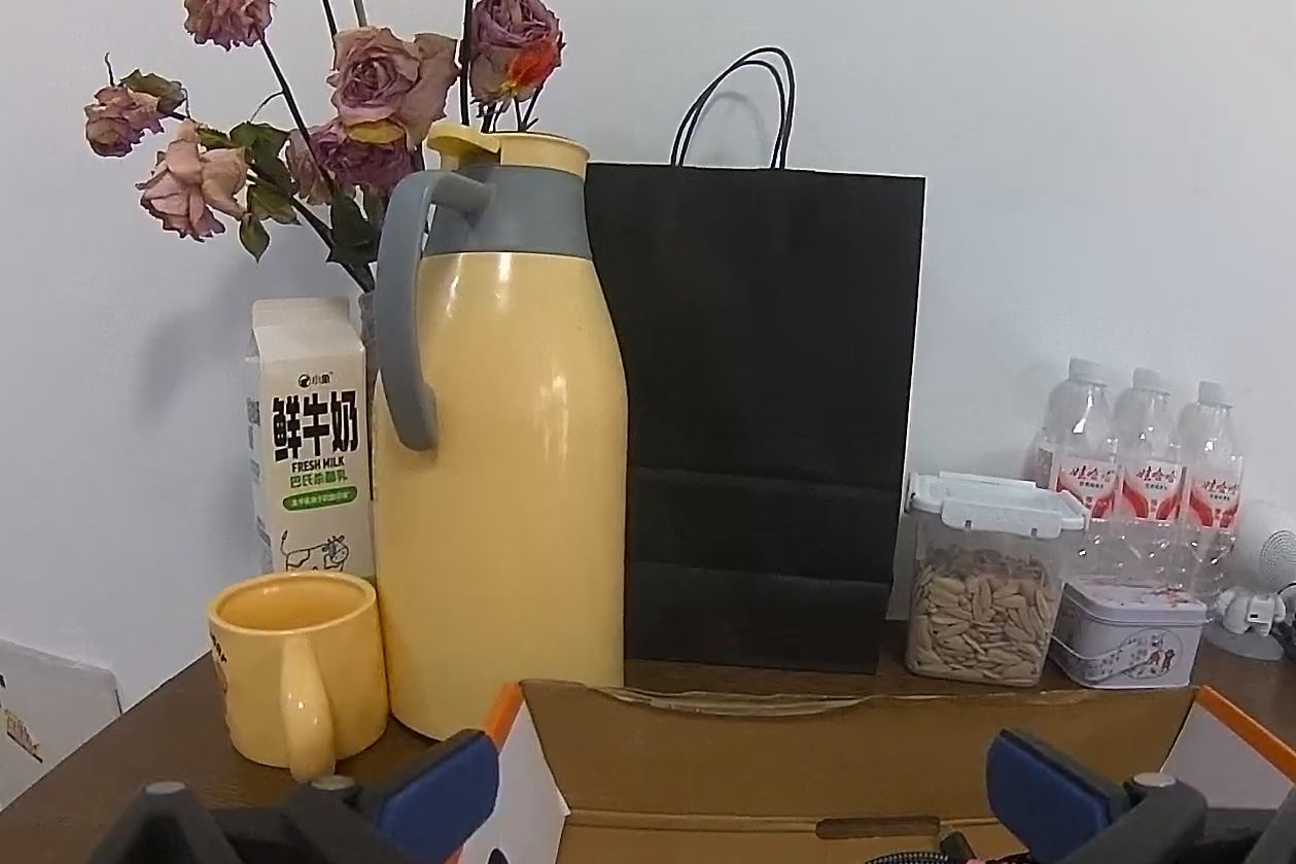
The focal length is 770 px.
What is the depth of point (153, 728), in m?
0.338
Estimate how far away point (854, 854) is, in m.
0.319
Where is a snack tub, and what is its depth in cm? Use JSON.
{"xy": [992, 543], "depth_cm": 48.0}
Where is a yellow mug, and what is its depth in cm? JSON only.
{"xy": [294, 641], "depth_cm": 31.1}
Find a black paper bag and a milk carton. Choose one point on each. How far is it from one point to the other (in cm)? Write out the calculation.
Black paper bag: pixel (758, 292), depth ≈ 46.8 cm
Milk carton: pixel (306, 361), depth ≈ 41.1 cm
Gap in the image plane ≈ 28.3 cm
Depth gap = 46.8 − 41.1 = 5.7 cm
Straight-line distance = √(gap in the image plane² + depth gap²) = √(28.3² + 5.7²) = 28.9 cm
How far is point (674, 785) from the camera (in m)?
0.324
